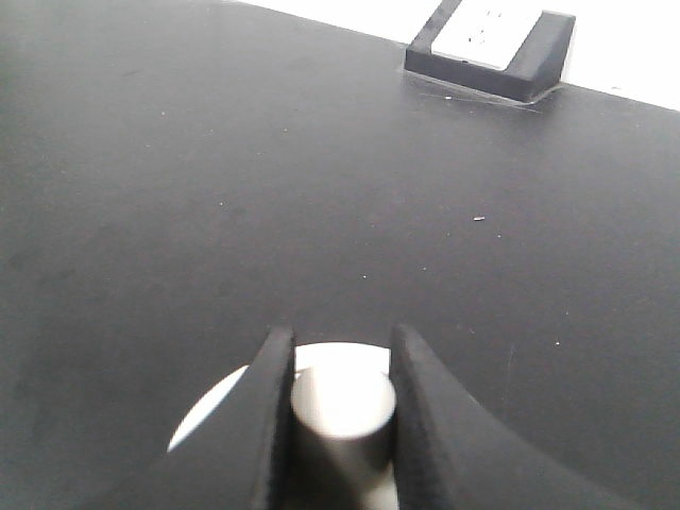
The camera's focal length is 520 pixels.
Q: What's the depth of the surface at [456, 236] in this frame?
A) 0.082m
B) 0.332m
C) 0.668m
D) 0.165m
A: B
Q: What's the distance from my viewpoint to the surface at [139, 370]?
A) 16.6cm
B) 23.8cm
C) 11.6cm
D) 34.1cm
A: B
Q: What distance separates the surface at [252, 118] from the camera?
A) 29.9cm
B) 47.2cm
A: B
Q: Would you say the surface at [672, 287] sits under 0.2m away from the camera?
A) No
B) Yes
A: A
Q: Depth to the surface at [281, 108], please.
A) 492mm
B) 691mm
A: A
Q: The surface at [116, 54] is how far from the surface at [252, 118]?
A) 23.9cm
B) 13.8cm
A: A
